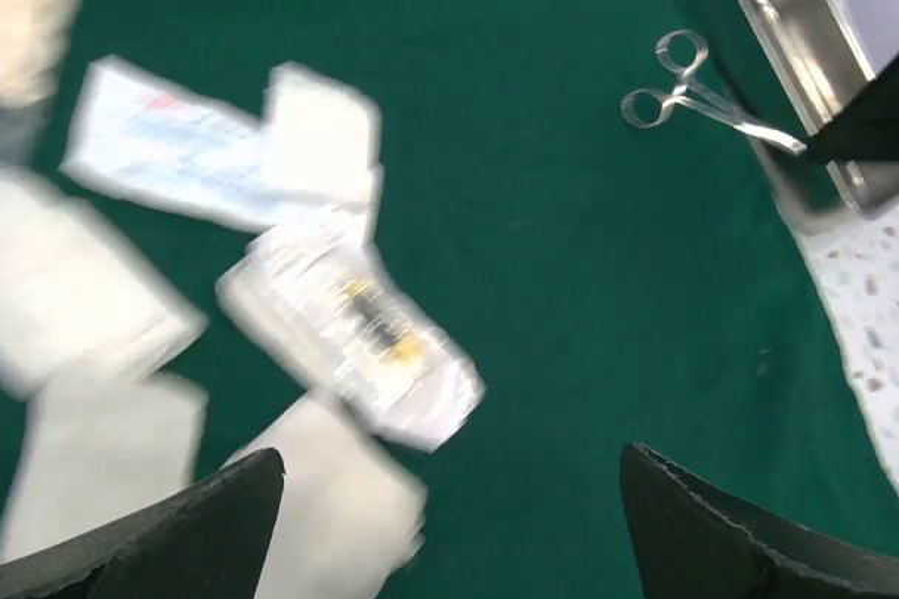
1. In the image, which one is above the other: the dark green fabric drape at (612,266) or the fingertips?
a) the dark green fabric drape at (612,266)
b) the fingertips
a)
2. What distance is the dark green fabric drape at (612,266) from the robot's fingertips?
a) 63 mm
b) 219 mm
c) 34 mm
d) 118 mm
b)
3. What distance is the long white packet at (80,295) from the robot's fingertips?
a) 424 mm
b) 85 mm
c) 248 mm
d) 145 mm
d)
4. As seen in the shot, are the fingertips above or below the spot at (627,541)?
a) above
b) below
a)
